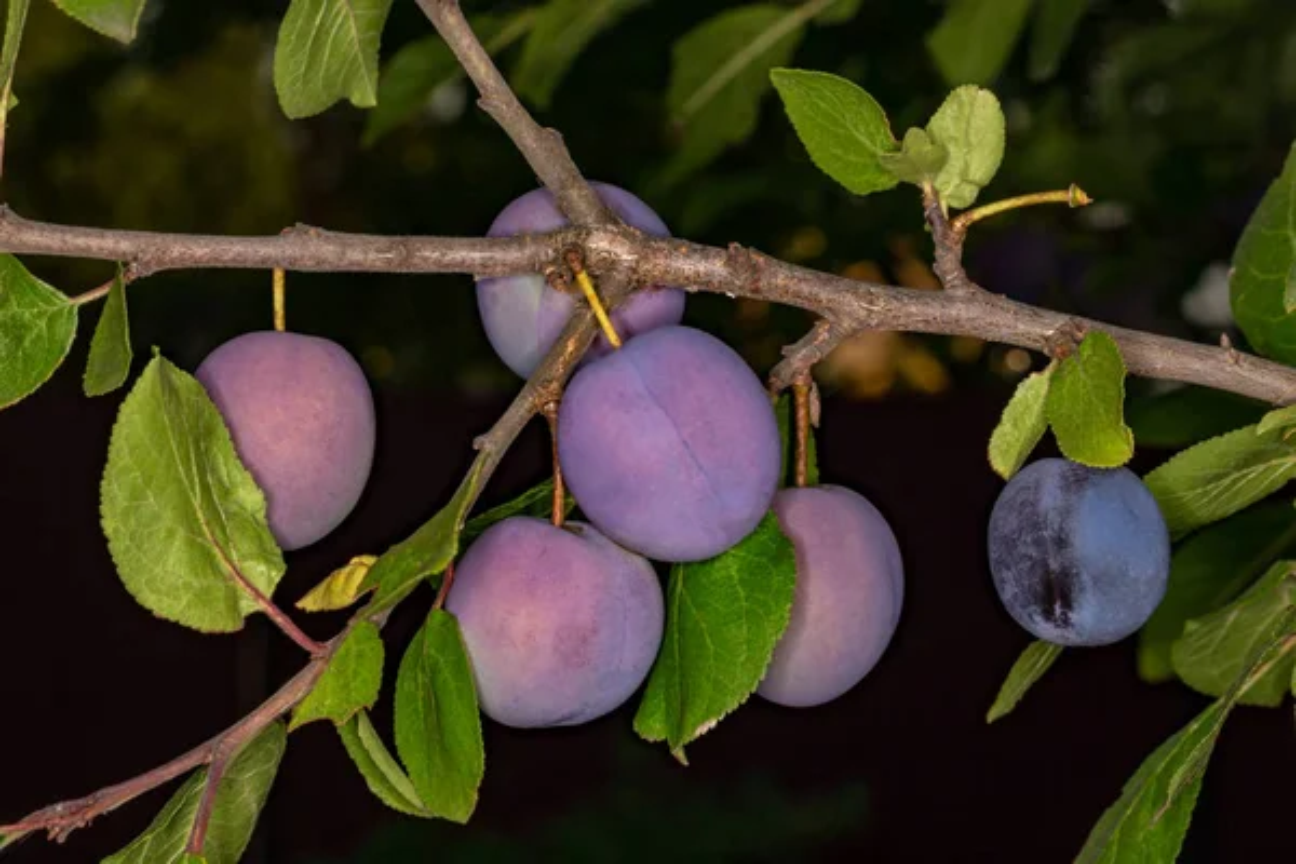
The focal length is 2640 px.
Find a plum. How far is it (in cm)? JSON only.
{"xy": [670, 446], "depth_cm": 44.4}
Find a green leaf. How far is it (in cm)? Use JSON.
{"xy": [184, 508], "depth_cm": 45.1}
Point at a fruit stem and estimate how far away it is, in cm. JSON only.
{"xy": [1022, 201], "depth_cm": 48.9}
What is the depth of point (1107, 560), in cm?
48.1
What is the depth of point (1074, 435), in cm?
46.0
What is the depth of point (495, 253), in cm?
45.1
